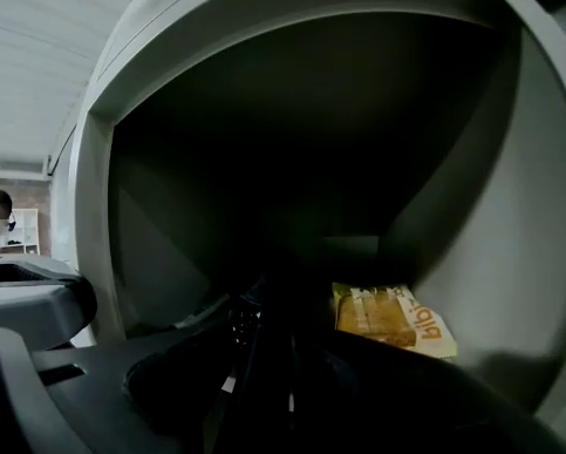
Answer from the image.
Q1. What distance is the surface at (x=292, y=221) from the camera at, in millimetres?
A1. roughly 422 millimetres

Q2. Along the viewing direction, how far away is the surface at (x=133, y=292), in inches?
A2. roughly 4.6 inches

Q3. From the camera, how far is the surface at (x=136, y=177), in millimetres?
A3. roughly 125 millimetres

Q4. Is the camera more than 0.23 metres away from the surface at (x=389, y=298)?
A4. no

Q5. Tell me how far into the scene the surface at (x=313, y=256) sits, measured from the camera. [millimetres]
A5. roughly 413 millimetres

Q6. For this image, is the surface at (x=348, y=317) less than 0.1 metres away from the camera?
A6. no

